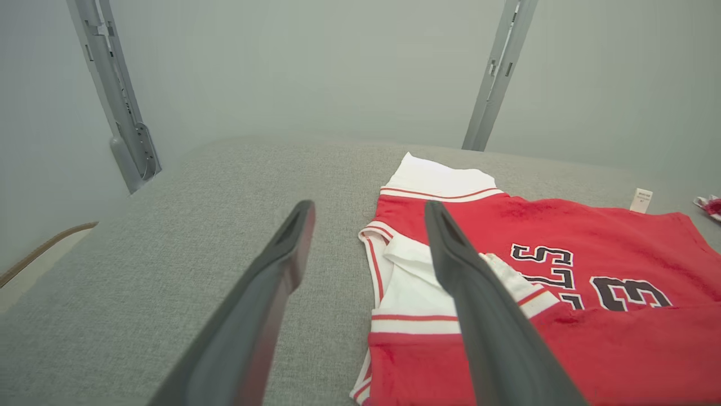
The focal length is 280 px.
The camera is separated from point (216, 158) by 16.4 inches.
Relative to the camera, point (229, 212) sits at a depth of 12.0 inches.
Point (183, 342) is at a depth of 7.6 inches.
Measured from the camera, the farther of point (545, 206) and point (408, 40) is point (408, 40).
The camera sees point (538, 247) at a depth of 11.3 inches.
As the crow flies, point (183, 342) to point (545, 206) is 15.5 inches.
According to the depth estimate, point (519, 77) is 28.4 inches from the camera.
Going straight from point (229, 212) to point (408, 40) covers 24.3 inches.
